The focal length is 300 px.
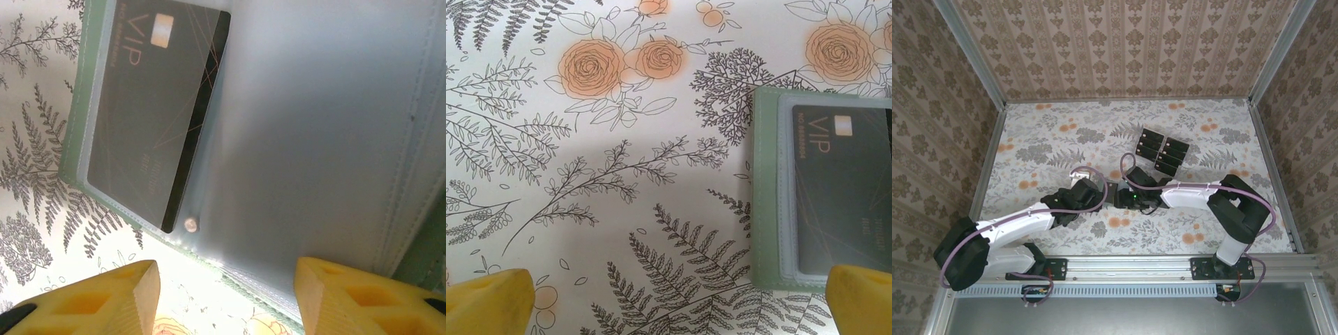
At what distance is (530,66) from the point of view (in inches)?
7.17

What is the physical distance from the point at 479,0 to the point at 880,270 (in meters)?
0.280

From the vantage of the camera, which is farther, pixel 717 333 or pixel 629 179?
pixel 629 179

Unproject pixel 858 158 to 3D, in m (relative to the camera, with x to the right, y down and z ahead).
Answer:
(0.097, -0.005, 0.149)

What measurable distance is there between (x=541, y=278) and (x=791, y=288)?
0.123m

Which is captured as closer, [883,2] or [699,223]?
[699,223]

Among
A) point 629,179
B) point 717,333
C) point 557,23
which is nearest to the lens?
point 717,333

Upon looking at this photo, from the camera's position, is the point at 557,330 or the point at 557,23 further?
the point at 557,23

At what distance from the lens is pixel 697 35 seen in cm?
18.1

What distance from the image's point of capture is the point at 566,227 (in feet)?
0.514

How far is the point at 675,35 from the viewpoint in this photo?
182mm

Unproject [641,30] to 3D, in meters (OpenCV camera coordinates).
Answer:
(-0.017, -0.084, 0.184)

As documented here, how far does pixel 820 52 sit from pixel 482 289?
7.69 inches

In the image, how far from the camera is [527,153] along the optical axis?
0.168m

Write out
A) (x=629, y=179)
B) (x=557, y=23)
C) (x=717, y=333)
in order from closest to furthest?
1. (x=717, y=333)
2. (x=629, y=179)
3. (x=557, y=23)

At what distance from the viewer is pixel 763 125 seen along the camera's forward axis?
16.1 centimetres

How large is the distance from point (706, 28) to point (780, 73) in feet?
0.171

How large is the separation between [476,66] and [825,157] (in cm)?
20.8

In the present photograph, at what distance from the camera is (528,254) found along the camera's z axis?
6.07 inches

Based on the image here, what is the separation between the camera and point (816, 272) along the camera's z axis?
0.138 meters

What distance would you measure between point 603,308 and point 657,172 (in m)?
0.074

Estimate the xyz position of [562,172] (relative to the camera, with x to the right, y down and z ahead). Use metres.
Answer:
(-0.059, 0.003, 0.164)

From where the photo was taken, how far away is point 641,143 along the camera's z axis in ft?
0.544
